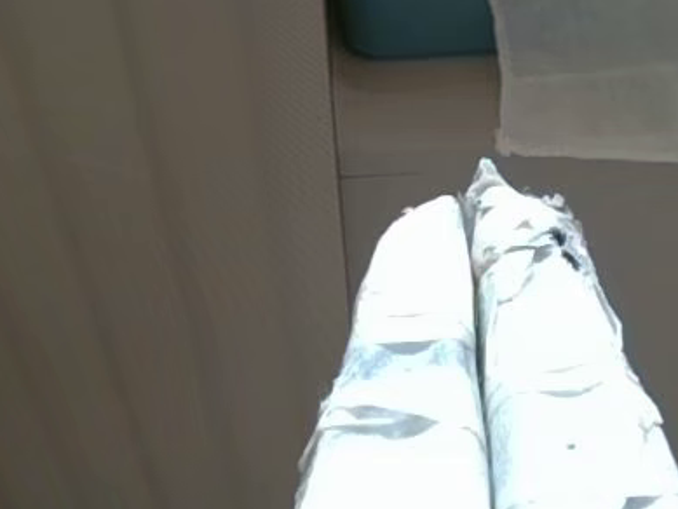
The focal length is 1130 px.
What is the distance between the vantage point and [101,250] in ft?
1.667

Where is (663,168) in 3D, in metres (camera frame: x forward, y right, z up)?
(0.501, 0.147, 0.039)

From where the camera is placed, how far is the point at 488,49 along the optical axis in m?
0.525

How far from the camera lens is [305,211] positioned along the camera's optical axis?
494mm

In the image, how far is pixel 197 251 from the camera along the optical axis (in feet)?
1.669

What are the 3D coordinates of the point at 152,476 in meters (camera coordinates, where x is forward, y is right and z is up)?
(0.635, -0.105, -0.126)

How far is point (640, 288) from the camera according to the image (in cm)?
55.7

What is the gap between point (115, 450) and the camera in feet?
2.027

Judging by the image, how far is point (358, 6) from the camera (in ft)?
1.683

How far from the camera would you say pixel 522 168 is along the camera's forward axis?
499mm

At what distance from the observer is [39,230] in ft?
1.635

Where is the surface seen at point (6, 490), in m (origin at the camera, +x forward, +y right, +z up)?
(0.643, -0.190, -0.135)

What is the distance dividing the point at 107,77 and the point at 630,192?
0.238 meters
